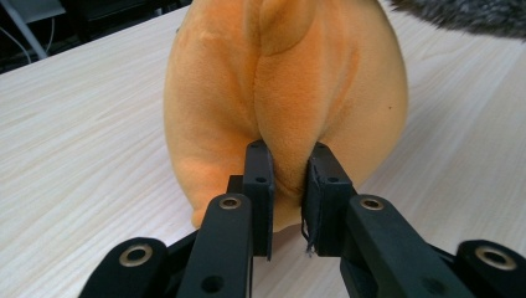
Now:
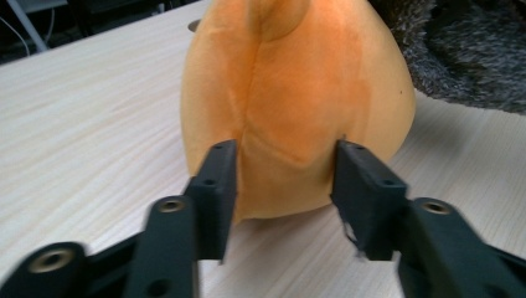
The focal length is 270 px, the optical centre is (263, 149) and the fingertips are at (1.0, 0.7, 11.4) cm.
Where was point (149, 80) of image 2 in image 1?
[136, 86]
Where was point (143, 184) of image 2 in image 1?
[124, 192]
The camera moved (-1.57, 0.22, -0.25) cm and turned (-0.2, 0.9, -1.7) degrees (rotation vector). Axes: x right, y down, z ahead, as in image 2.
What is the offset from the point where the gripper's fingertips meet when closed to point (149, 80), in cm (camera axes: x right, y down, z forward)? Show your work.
Match in image 1: (136, 86)
Lens distortion: small
Without the rotation = (136, 86) rotated by (0.2, -0.9, 1.7) degrees = (133, 81)
Parallax in x = 133 - 149 = -16 px
Pixels from centre = 133 - 263 = -130 px
Depth = (focal length * move right - pixels from centre * move ahead) / parallax = (270 * (-1.57) - (-130) * (-0.25)) / (-16) = (-423.9 - 32.5) / (-16) = -456.4 / (-16) = 28.5 cm
Right of the camera = (x - centre x) * depth / focal length = (149 - 263) * 28.5 / 270 = -12.0 cm
Down from the camera = (y - centre y) * depth / focal length = (80 - 149) * 28.5 / 270 = -7.3 cm
Offset = (right, down, depth) - fingertips = (-12.0, -7.3, 28.5) - (1.0, 0.7, 11.4) = (-13.0, -8.0, 17.1) cm
If I closed now, would that point be between the fingertips? no
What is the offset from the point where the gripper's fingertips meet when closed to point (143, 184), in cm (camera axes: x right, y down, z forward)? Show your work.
Match in image 1: (124, 192)
Lens distortion: small
Without the rotation = (124, 192) rotated by (0.2, -0.9, 1.7) degrees = (117, 187)
Parallax in x = 117 - 143 = -26 px
Pixels from centre = 117 - 263 = -146 px
Depth = (focal length * move right - pixels from centre * move ahead) / parallax = (270 * (-1.57) - (-146) * (-0.25)) / (-26) = (-423.9 - 36.5) / (-26) = -460.4 / (-26) = 17.7 cm
Right of the camera = (x - centre x) * depth / focal length = (143 - 263) * 17.7 / 270 = -7.9 cm
Down from the camera = (y - centre y) * depth / focal length = (184 - 149) * 17.7 / 270 = 2.3 cm
Offset = (right, down, depth) - fingertips = (-7.9, 2.3, 17.7) - (1.0, 0.7, 11.4) = (-8.9, 1.6, 6.3) cm
If I closed now, would that point be between the fingertips? no
